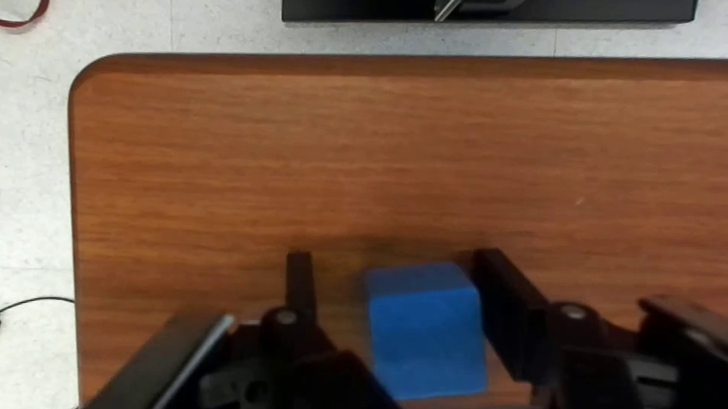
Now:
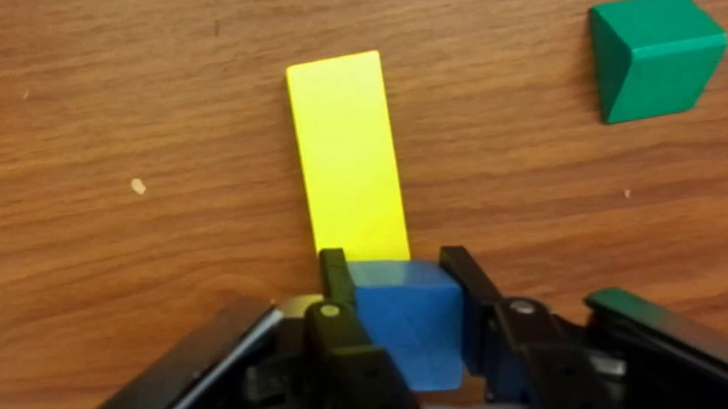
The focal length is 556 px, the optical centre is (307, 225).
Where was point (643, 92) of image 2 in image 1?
out of view
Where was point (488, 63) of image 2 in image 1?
out of view
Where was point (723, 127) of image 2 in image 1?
out of view
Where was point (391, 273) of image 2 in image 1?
moved
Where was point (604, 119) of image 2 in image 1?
out of view
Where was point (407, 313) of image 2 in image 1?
moved
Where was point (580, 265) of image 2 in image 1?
out of view
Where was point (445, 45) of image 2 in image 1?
out of view
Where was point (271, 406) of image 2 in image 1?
on the gripper
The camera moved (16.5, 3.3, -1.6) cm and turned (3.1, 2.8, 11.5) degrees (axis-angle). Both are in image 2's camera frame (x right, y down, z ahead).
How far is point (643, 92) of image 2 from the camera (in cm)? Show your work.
In image 1: out of view, so can't triangulate
Depth ~ 18.4 cm
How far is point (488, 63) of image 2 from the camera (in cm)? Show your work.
In image 1: out of view, so can't triangulate
Depth ~ 19.3 cm
